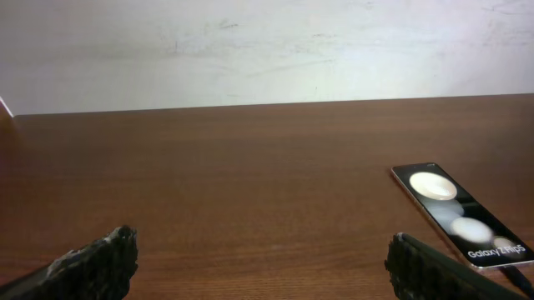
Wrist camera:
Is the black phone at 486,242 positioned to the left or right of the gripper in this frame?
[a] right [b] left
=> a
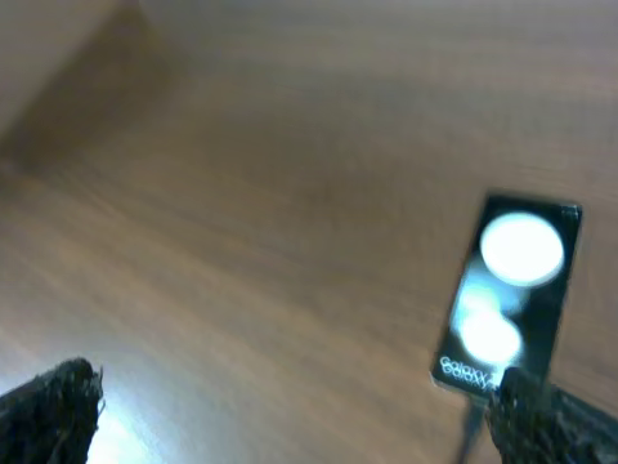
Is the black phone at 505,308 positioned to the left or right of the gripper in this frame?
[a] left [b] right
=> b
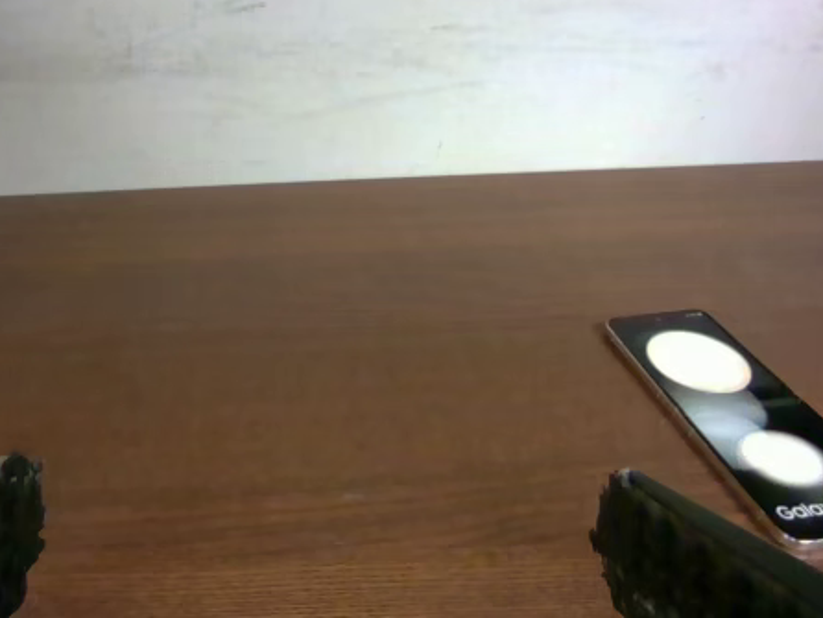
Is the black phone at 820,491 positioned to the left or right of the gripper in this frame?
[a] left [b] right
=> b
